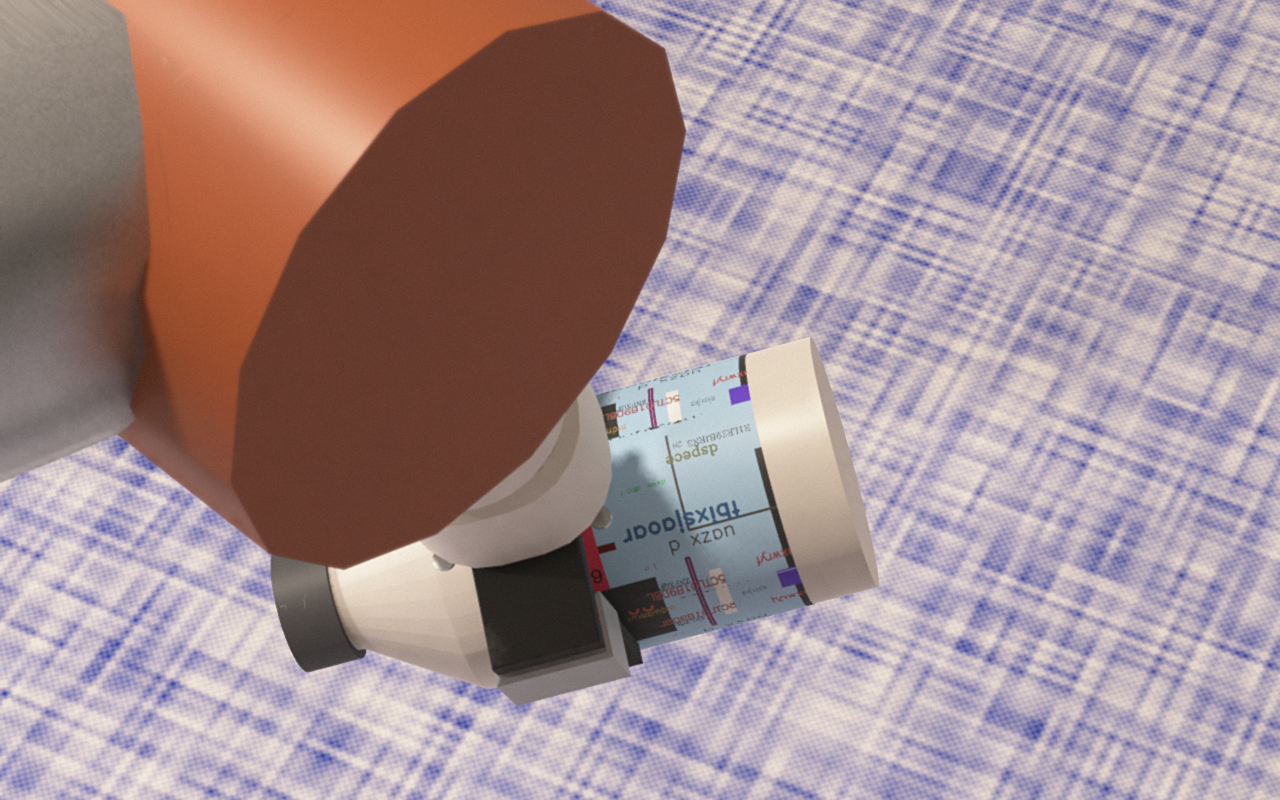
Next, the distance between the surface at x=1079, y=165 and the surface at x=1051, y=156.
Approximately 0.4 inches.
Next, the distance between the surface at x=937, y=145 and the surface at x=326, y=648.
Approximately 15.8 inches.
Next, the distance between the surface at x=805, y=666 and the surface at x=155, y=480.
Approximately 8.2 inches.
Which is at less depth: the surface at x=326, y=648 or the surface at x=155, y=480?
The surface at x=326, y=648.
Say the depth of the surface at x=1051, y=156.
Approximately 41.5 inches.
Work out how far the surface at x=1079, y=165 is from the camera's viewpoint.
Approximately 41.4 inches.
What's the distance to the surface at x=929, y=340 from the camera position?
Approximately 39.4 inches.
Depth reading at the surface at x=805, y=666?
Approximately 36.2 inches.
